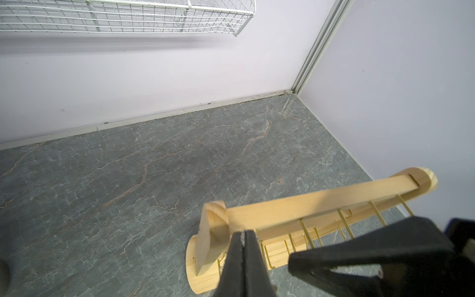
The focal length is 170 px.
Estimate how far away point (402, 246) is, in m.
0.078
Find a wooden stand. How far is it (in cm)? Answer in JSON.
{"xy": [291, 221], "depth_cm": 12.1}
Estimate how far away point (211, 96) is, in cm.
57.4
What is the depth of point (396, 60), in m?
0.484
